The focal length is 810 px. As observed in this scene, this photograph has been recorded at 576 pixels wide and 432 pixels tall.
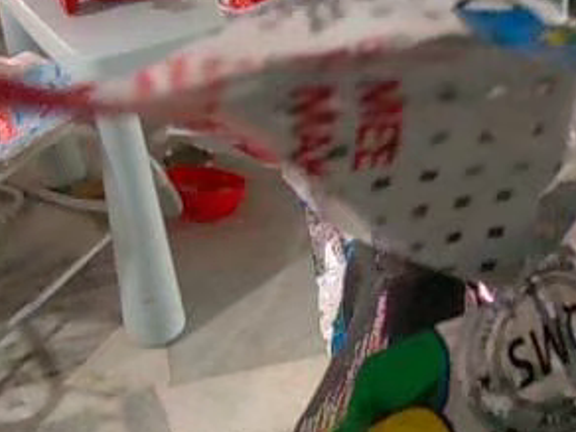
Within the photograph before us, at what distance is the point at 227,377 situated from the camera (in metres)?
1.178

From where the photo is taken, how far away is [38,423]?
1.149m

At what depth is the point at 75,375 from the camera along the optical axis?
1.208m

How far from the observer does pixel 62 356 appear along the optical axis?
1.236m

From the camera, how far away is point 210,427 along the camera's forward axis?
1117 millimetres

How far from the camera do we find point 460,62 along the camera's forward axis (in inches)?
2.73

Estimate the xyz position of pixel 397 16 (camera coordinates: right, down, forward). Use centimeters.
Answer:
(1.0, -1.8, 7.1)

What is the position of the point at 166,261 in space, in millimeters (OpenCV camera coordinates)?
(-165, 61, 1161)

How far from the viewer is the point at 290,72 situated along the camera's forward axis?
0.071 meters

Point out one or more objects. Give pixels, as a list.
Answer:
- snack wrapper (403, 119)

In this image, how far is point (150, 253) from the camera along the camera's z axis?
113.0 cm
